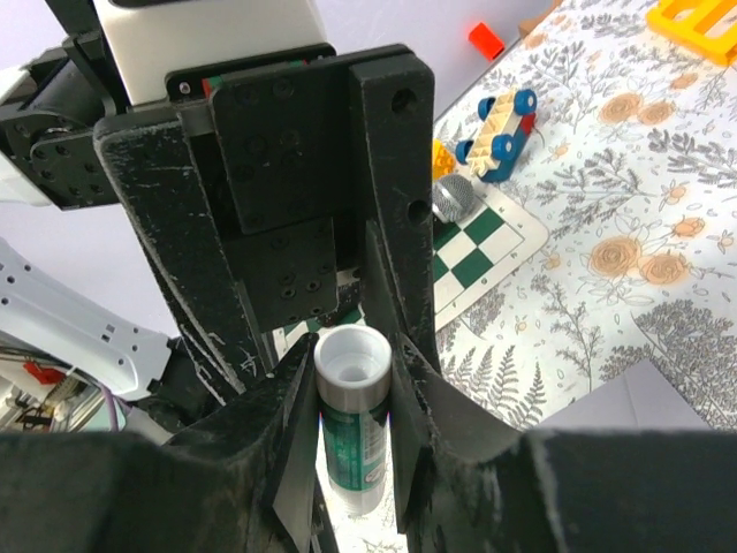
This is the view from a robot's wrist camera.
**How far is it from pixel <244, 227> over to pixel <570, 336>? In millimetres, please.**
approx. 322 millimeters

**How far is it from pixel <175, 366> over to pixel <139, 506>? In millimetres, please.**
approx. 510 millimeters

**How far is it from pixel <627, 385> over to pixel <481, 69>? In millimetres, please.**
approx. 602 millimeters

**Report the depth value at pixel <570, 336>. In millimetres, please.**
approx. 395 millimeters

